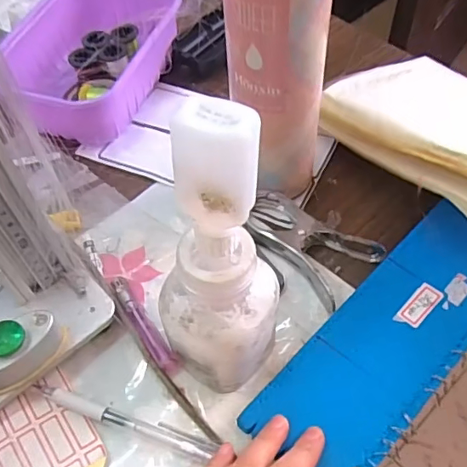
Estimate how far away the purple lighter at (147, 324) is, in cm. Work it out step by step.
Opposite edges: (114, 277), (174, 370)
Actual size ≈ 7.7 cm
Apparent size = √((174 − 114)² + (370 − 277)²) = 111 px
Focal length ≈ 520 px
Distance = focal length × actual size ÷ apparent size = 520 × 7.7 ÷ 111 = 36.1 cm
